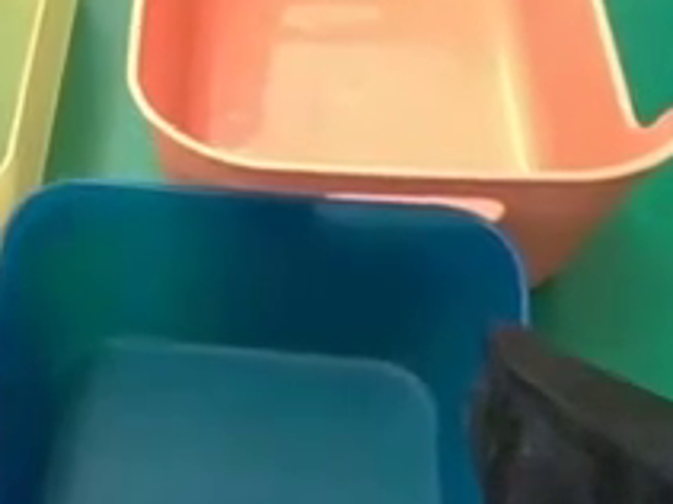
farther of the surface at <164, 291> and the surface at <310, 14>	surface at <310, 14>
straight-line distance the surface at <515, 346> to the surface at <164, 291> (cm)	19.6
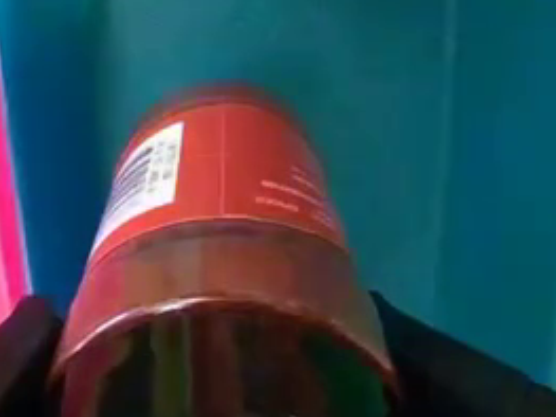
farther of the surface at <529, 202> and the surface at <214, 121>	surface at <529, 202>
straight-line distance the surface at <540, 193> to the surface at <371, 405> (cm)	11.1
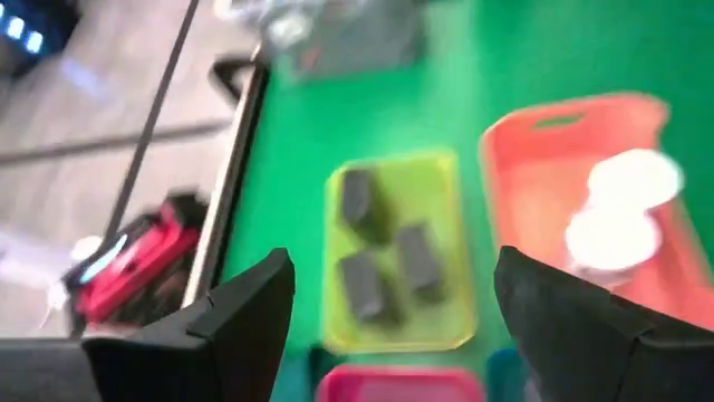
farther of the surface at <113, 72> and the surface at <151, 197>	surface at <113, 72>
straight-line distance the surface at <151, 197> to the surface at <113, 72> (cm)	130.9
